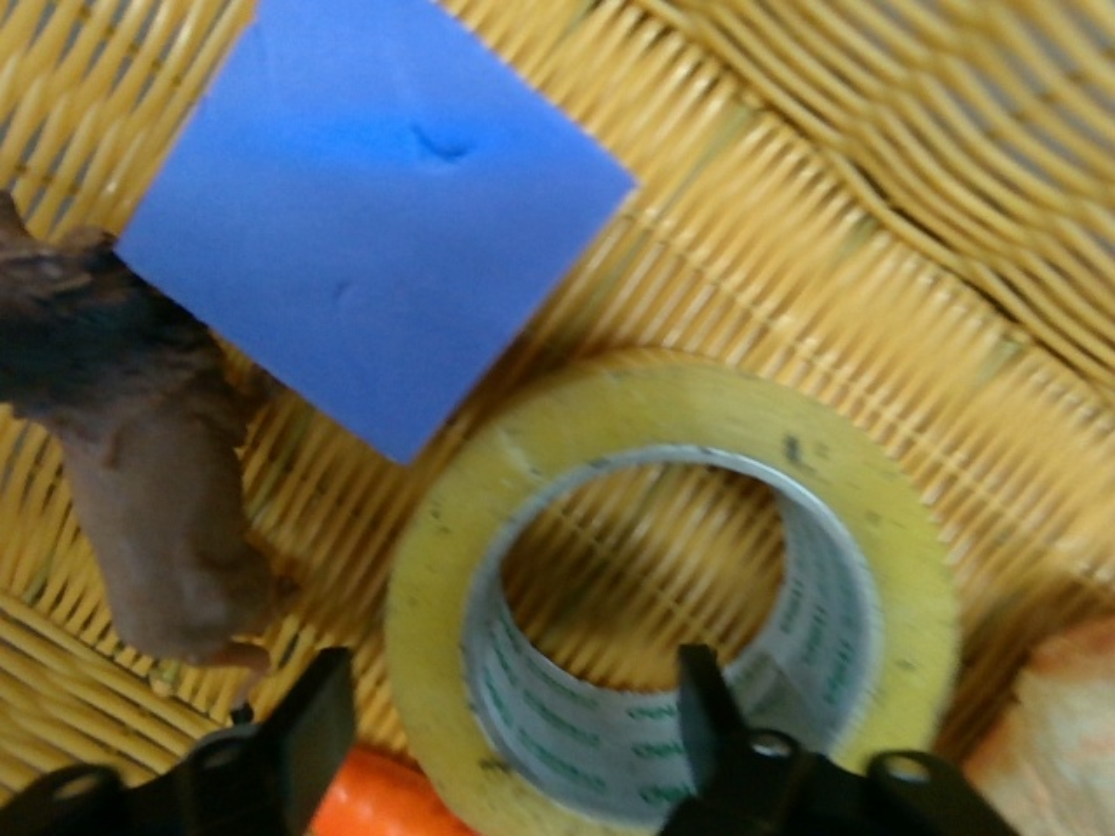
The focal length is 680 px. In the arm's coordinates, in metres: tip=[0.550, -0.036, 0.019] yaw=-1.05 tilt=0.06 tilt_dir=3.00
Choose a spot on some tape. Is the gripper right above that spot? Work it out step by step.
Tape: at (532, 749)
Going straight down, the gripper lands at: (517, 666)
Error right in the picture ≈ 0.006 m
Error up in the picture ≈ -0.010 m
Picture right, in the arm's axes = (cos(yaw), sin(yaw)) = (cos(-1.05), sin(-1.05)) = (0.498, -0.867)
Picture up, in the arm's axes = (-sin(yaw), cos(yaw)) = (0.867, 0.498)
Move = error right × picture right + error up × picture up = 0.006 × (0.498, -0.867) + (-0.010) × (0.867, 0.498) = (-0.006, -0.010) m
New position = tip + move = (0.550, -0.036) + (-0.006, -0.010) = (0.544, -0.046) m
Distance to move = √((-0.006)² + (-0.010)²) = 0.012 m
Lined up (within 0.02 m)? 0.012 < 0.02, so yes
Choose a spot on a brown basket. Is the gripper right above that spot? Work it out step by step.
Brown basket: at (868, 218)
Going straight down, the gripper lands at: (517, 666)
Error right in the picture ≈ 0.082 m
Error up in the picture ≈ 0.105 m
Picture right, in the arm's axes = (cos(yaw), sin(yaw)) = (cos(-1.05), sin(-1.05)) = (0.498, -0.867)
Picture up, in the arm's axes = (-sin(yaw), cos(yaw)) = (0.867, 0.498)
Move = error right × picture right + error up × picture up = 0.082 × (0.498, -0.867) + 0.105 × (0.867, 0.498) = (0.132, -0.019) m
New position = tip + move = (0.550, -0.036) + (0.132, -0.019) = (0.682, -0.055) m
Distance to move = √(0.132² + (-0.019)²) = 0.133 m
Lined up (within 0.02 m)? 0.133 ≥ 0.02, so no
